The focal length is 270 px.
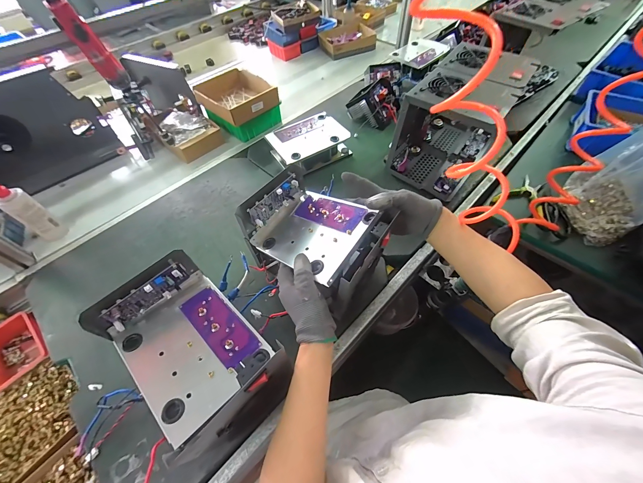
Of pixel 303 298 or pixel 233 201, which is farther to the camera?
pixel 233 201

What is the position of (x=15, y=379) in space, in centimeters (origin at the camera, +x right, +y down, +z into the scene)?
(-59.2, 26.7, 52.7)

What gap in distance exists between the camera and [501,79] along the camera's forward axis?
584 millimetres

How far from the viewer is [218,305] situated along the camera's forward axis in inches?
16.56

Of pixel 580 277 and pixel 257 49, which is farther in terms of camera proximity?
pixel 257 49

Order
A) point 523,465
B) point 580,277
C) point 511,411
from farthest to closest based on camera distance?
point 580,277 → point 511,411 → point 523,465

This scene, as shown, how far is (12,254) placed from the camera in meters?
0.600

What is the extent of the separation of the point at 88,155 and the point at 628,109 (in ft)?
5.308

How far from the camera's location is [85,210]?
73.8 cm

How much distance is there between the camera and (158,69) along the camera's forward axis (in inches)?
34.20

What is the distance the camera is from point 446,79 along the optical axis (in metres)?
0.569

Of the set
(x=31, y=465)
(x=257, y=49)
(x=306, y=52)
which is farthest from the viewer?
(x=257, y=49)

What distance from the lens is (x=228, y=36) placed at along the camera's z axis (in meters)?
1.508

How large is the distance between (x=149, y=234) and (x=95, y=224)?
0.518 ft

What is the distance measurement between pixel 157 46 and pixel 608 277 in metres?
1.971

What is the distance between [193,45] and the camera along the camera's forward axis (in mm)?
1450

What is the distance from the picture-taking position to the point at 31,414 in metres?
0.483

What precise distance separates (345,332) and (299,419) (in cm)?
20.3

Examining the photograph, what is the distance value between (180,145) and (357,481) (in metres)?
0.852

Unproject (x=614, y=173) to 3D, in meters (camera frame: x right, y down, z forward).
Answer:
(0.654, -0.151, 0.606)

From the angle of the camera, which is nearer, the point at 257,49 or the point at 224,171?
the point at 224,171

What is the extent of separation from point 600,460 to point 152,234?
31.39 inches

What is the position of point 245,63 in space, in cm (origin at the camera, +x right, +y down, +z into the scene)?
(-37.6, -88.2, 135.2)
